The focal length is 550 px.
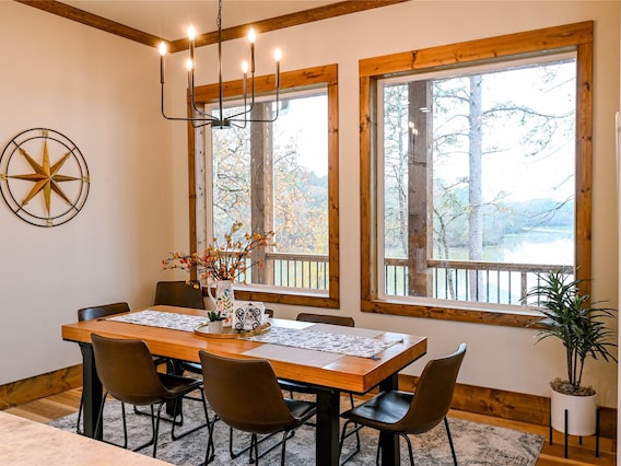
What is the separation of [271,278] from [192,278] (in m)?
0.82

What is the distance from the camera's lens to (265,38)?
15.3ft

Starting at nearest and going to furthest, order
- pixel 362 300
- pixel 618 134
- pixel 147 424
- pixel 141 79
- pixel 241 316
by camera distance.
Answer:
pixel 618 134
pixel 241 316
pixel 147 424
pixel 362 300
pixel 141 79

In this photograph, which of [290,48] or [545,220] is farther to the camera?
[290,48]

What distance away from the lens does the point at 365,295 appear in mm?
4227

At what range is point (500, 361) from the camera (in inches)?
148

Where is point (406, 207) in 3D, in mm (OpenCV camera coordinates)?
(734, -197, 4220)

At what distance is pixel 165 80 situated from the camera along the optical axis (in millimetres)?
5250

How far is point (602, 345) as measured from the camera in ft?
11.0

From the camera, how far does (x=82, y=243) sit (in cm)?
446

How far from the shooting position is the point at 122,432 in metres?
3.44

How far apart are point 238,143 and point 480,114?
216 centimetres

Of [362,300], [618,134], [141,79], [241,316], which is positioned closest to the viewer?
[618,134]

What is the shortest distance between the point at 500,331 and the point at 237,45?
320cm

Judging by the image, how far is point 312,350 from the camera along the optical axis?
8.62ft

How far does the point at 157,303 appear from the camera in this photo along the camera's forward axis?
4.94m

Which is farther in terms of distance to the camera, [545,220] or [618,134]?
[545,220]

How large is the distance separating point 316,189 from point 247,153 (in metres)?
0.80

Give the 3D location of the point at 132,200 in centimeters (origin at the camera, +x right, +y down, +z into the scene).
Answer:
(-162, -29, 493)

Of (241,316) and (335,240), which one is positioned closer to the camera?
(241,316)

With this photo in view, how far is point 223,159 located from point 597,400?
11.6 feet

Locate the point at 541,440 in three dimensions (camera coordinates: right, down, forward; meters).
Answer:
(1.42, 1.27, 3.39)

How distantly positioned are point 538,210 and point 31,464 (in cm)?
349
